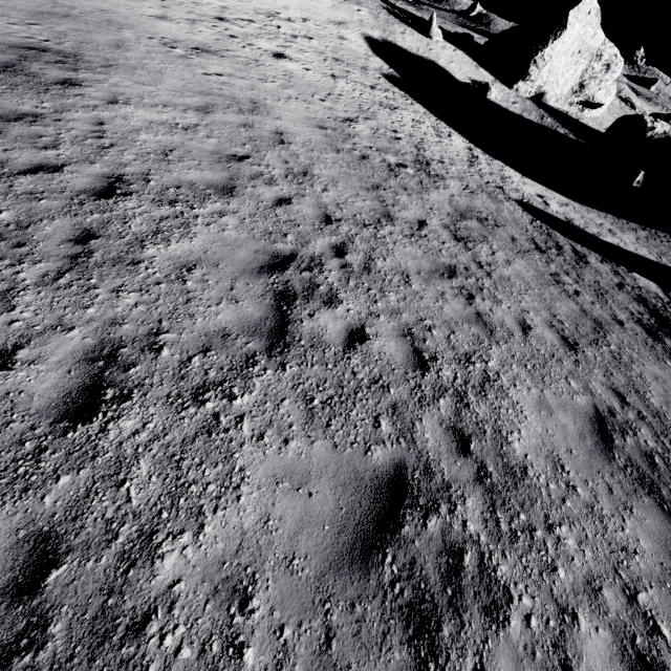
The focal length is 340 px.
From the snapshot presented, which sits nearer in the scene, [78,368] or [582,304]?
[78,368]

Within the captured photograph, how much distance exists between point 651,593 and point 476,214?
36.6 feet

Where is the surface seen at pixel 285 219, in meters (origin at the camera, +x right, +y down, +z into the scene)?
(-1.03, -2.39, 6.93)

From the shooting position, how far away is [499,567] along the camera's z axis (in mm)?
3232

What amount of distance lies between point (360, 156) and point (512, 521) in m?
11.5

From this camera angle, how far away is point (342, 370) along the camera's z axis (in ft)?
14.7

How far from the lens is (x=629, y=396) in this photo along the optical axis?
245 inches

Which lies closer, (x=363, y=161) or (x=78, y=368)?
(x=78, y=368)

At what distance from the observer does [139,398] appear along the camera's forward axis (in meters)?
3.38

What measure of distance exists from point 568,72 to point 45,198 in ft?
143

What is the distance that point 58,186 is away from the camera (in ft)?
17.5

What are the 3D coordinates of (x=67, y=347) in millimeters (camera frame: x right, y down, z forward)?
(-2834, 128, 3549)

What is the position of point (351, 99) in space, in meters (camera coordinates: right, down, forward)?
(0.79, -11.55, 16.39)

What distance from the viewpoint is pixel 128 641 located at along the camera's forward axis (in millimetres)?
2207

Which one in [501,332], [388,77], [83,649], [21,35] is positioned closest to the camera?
[83,649]

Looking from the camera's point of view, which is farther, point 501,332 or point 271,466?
point 501,332

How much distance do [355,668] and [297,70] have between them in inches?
784

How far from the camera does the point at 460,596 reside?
2.97 meters

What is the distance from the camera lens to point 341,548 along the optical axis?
117 inches

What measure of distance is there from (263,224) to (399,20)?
35.1 m

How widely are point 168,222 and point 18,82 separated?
18.1ft

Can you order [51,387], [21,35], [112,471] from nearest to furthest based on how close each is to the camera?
[112,471] → [51,387] → [21,35]

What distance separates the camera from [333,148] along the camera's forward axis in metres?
11.1
